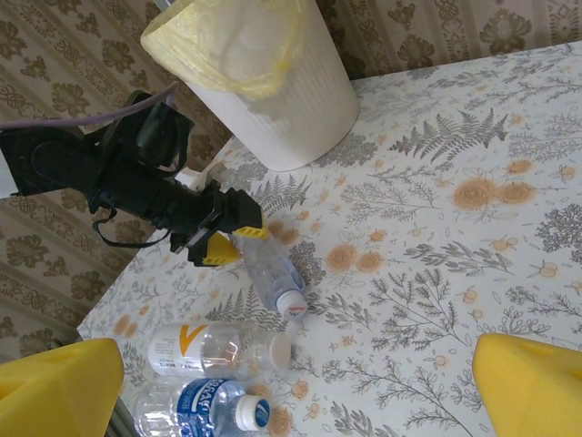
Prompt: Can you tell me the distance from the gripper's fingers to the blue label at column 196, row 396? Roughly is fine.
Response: 12 inches

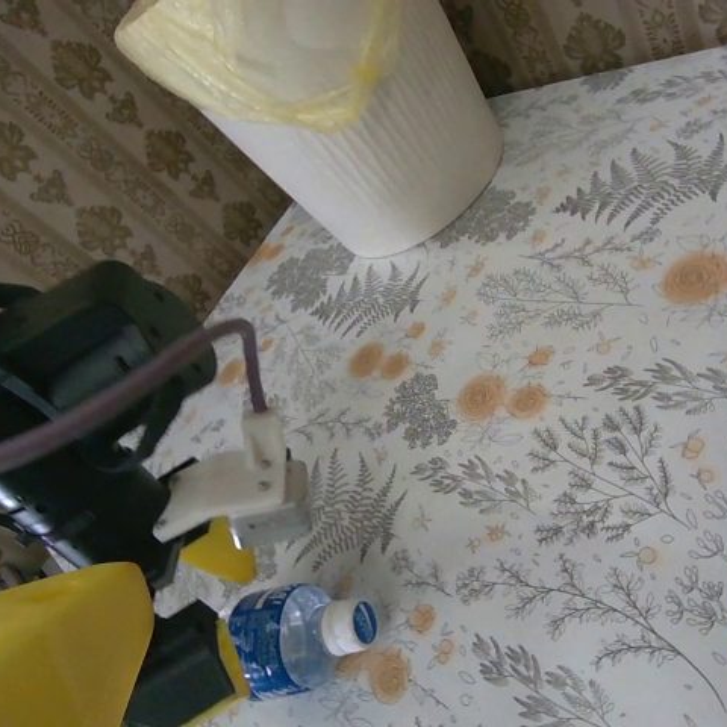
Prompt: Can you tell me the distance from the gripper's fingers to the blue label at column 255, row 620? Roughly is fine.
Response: 12 inches

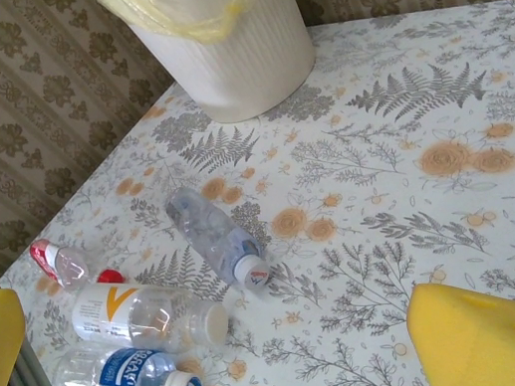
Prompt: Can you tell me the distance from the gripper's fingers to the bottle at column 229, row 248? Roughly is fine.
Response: 12 inches

